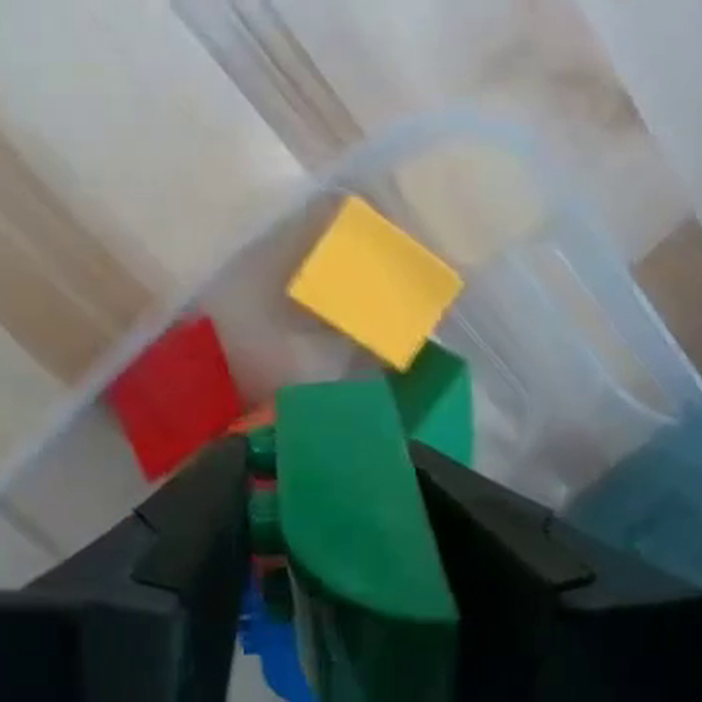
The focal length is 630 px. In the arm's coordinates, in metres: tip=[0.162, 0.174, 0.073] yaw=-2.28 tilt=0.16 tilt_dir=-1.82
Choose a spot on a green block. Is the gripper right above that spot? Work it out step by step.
Green block: pixel (357, 496)
Where the gripper would land: (330, 463)
Gap right in the image ≈ -0.002 m
Gap up in the image ≈ 0.007 m, ignoring height (the point only appears below the landing spot because of the viewpoint)
Image right, in the arm's axes = (cos(yaw), sin(yaw)) = (cos(-2.28), sin(-2.28)) = (-0.651, -0.759)
Image up, in the arm's axes = (-sin(yaw), cos(yaw)) = (0.759, -0.651)
Move = gap right × image right + gap up × image up = -0.002 × (-0.651, -0.759) + 0.007 × (0.759, -0.651) = (0.007, -0.003) m
Goal = tip + move = (0.162, 0.174) + (0.007, -0.003) = (0.169, 0.171) m
Distance to move = √(0.007² + (-0.003)²) = 0.008 m
Lined up (within 0.02 m)? 0.008 < 0.02, so yes
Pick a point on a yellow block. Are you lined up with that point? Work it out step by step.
Yellow block: pixel (377, 283)
Where the gripper would land: (330, 463)
Gap right in the image ≈ 0.026 m
Gap up in the image ≈ 0.020 m
Image right, in the arm's axes = (cos(yaw), sin(yaw)) = (cos(-2.28), sin(-2.28)) = (-0.651, -0.759)
Image up, in the arm's axes = (-sin(yaw), cos(yaw)) = (0.759, -0.651)
Move = gap right × image right + gap up × image up = 0.026 × (-0.651, -0.759) + 0.020 × (0.759, -0.651) = (-0.002, -0.033) m
Goal = tip + move = (0.162, 0.174) + (-0.002, -0.033) = (0.160, 0.141) m
Distance to move = √((-0.002)² + (-0.033)²) = 0.033 m
Lined up (within 0.02 m)? 0.033 ≥ 0.02, so no
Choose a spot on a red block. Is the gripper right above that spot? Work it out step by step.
Red block: pixel (172, 392)
Where the gripper would land: (330, 463)
Gap right in the image ≈ -0.028 m
Gap up in the image ≈ -0.012 m, ignoring height (the point only appears above the landing spot because of the viewpoint)
Image right, in the arm's axes = (cos(yaw), sin(yaw)) = (cos(-2.28), sin(-2.28)) = (-0.651, -0.759)
Image up, in the arm's axes = (-sin(yaw), cos(yaw)) = (0.759, -0.651)
Move = gap right × image right + gap up × image up = -0.028 × (-0.651, -0.759) + (-0.012) × (0.759, -0.651) = (0.009, 0.029) m
Goal = tip + move = (0.162, 0.174) + (0.009, 0.029) = (0.171, 0.203) m
Distance to move = √(0.009² + 0.029²) = 0.030 m
Lined up (within 0.02 m)? 0.030 ≥ 0.02, so no
